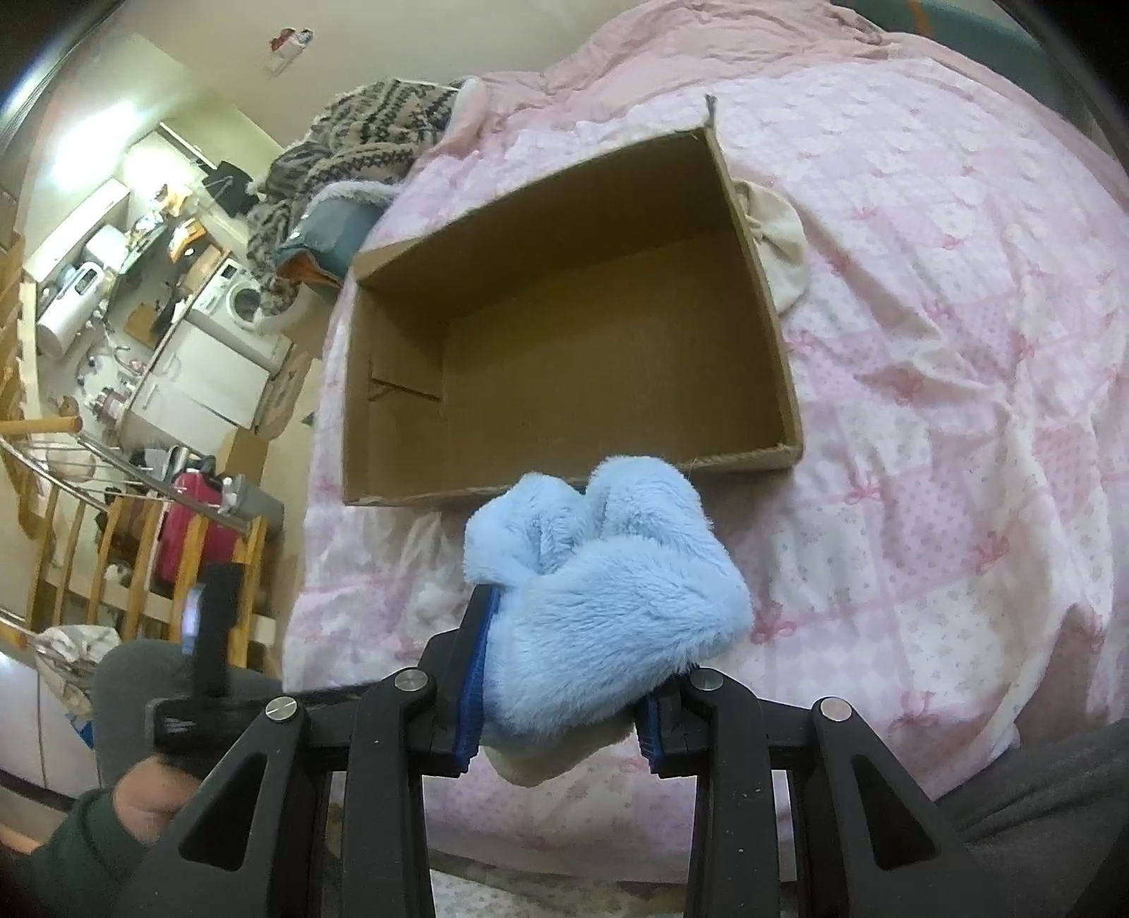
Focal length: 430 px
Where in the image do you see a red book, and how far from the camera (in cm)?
no red book in view
